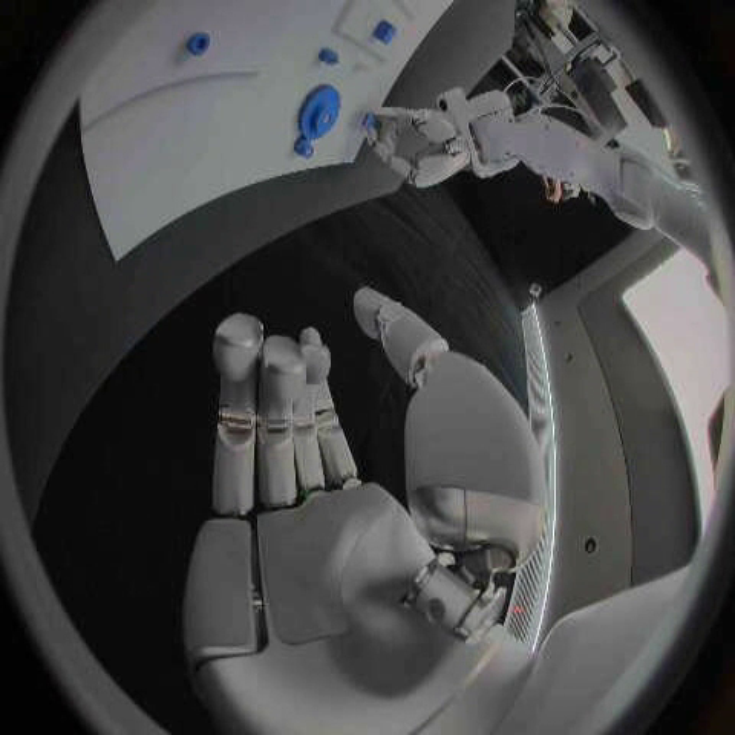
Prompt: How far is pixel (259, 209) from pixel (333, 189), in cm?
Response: About 19.4 centimeters.

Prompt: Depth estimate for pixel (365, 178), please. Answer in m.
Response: About 0.449 meters.

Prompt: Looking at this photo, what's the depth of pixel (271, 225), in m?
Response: About 0.306 meters.

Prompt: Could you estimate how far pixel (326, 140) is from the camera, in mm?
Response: About 232 millimeters.

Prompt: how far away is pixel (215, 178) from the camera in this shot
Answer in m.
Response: About 0.145 meters.

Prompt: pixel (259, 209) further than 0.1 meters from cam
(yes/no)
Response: Yes.

